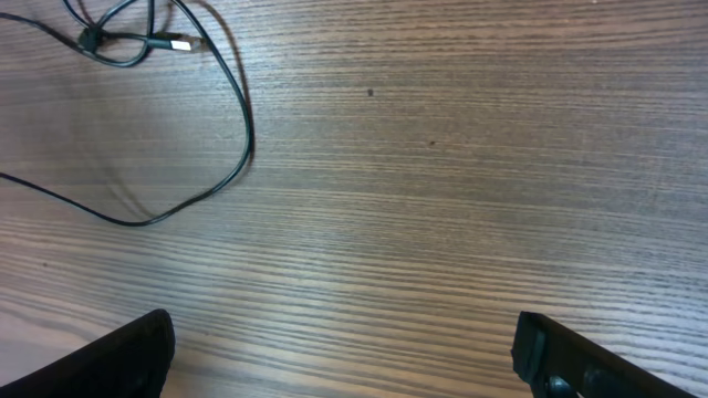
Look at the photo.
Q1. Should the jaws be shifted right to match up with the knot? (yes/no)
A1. No

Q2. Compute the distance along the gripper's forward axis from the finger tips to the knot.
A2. 18.2 centimeters ahead.

